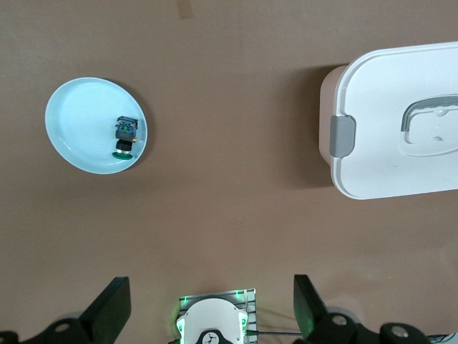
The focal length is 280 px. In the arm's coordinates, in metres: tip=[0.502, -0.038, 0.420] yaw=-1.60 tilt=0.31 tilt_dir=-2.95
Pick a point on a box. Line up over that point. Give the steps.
Box: at (401, 130)
Where the gripper would land: (210, 126)
Gap right in the image ~ 0.292 m
Gap up in the image ~ 0.019 m
Image right, in the arm's axes = (cos(yaw), sin(yaw)) = (cos(-1.60), sin(-1.60)) = (-0.029, -1.000)
Image up, in the arm's axes = (-sin(yaw), cos(yaw)) = (1.000, -0.029)
Move = gap right * image right + gap up * image up = 0.292 * (-0.029, -1.000) + 0.019 * (1.000, -0.029) = (0.011, -0.293) m
New position = tip + move = (0.502, -0.038) + (0.011, -0.293) = (0.513, -0.331) m
Length of the move = sqrt(0.011**2 + (-0.293)**2) = 0.293 m
Already lined up (within 0.02 m)? 0.293 >= 0.02, so no
